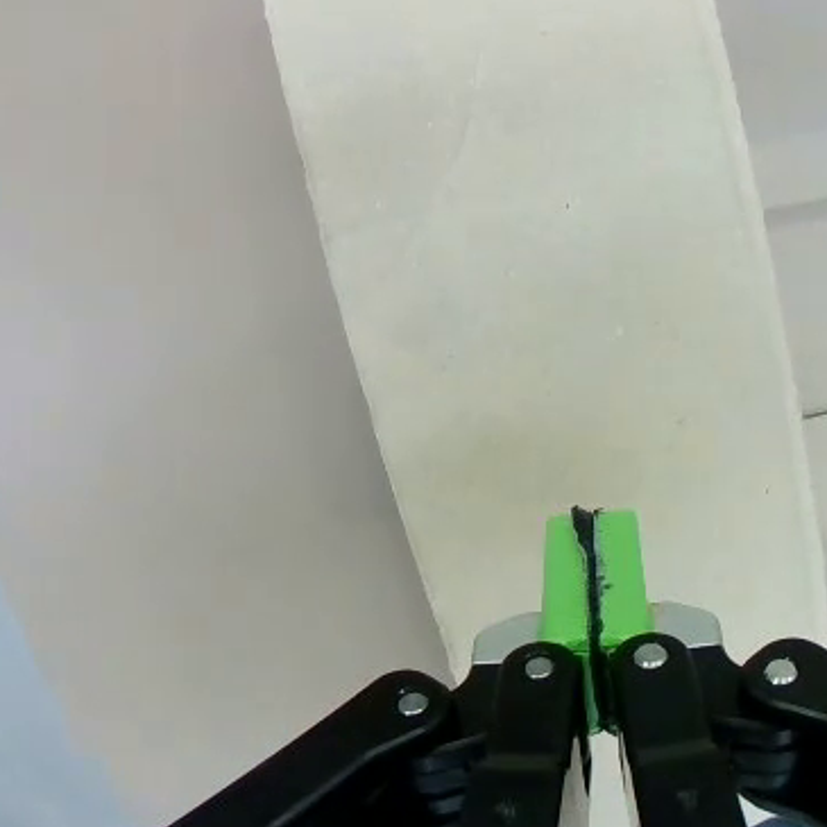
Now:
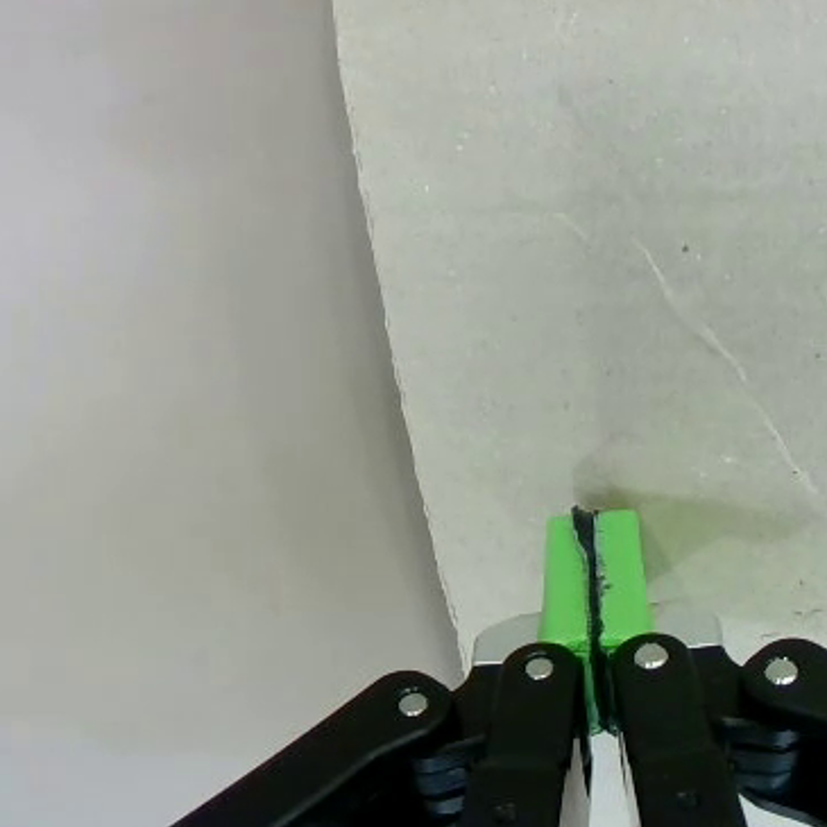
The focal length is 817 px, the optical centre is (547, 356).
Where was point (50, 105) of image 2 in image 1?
[227, 181]
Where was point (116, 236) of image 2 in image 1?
[274, 259]
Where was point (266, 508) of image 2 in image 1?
[372, 430]
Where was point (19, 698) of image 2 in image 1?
[176, 624]
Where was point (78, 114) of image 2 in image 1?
[246, 186]
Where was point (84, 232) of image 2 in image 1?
[252, 258]
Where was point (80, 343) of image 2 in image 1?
[248, 331]
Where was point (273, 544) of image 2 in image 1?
[377, 457]
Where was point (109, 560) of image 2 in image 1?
[261, 487]
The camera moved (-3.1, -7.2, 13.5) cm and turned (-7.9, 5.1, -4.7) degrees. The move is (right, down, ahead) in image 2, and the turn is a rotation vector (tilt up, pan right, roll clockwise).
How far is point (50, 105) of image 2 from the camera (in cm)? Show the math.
Match in image 1: (227, 181)
Lens distortion: too large to triangulate
Estimated depth ≈ 19.9 cm
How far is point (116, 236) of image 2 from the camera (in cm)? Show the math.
Match in image 1: (274, 259)
Lens distortion: too large to triangulate
Estimated depth ≈ 21.2 cm
